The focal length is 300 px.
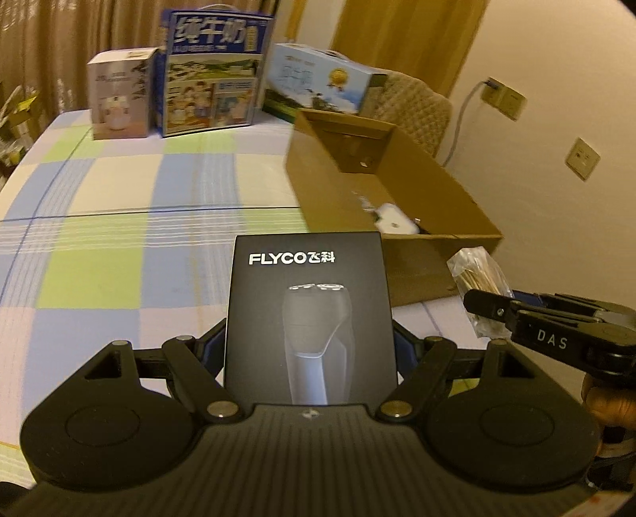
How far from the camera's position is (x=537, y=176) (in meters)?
0.658

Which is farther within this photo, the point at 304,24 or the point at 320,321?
the point at 304,24

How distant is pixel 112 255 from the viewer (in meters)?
0.327

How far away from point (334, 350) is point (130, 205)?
41.4 centimetres

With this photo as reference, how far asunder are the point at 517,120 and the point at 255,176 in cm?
80.1

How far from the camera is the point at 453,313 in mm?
400

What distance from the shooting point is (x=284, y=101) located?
706mm

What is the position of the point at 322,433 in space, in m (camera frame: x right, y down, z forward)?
(0.003, 0.037, 0.053)

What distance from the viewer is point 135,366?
0.072 meters

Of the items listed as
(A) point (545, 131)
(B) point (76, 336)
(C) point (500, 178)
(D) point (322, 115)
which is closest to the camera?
(B) point (76, 336)

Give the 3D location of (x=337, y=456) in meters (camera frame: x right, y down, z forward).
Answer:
(0.005, 0.039, 0.046)

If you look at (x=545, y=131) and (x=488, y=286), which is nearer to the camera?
(x=488, y=286)

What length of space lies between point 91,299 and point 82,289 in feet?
0.068

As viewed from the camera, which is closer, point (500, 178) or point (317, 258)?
point (317, 258)

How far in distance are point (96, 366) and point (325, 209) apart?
1.109 feet

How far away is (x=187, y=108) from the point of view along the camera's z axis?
53.3 cm

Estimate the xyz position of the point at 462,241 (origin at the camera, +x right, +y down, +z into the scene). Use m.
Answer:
(0.178, -0.012, 0.313)

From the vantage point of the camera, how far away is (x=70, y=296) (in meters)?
0.266

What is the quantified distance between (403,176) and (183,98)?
1.554ft

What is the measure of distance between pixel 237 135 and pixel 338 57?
321 mm

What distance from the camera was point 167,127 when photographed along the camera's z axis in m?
0.533

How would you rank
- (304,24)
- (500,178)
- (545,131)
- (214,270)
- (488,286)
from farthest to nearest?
(304,24) > (500,178) > (545,131) > (214,270) > (488,286)

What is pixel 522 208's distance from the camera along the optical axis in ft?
2.368
